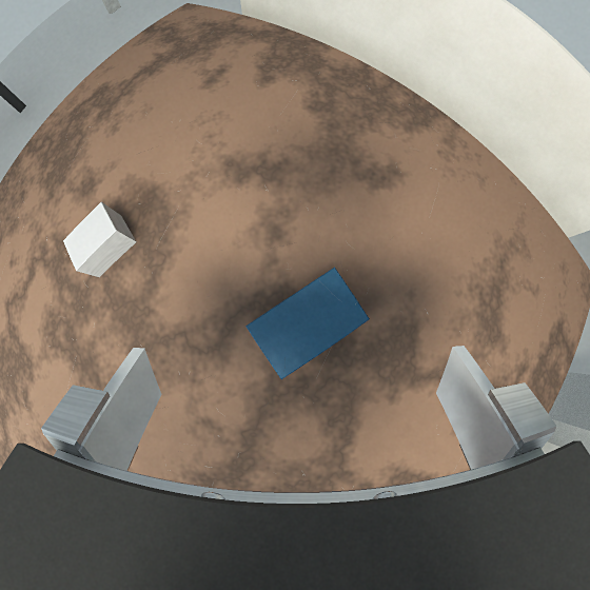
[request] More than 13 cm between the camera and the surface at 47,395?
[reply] Yes
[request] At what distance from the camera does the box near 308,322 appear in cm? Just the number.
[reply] 21.8
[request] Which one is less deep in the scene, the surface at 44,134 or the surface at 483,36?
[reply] surface at 483,36
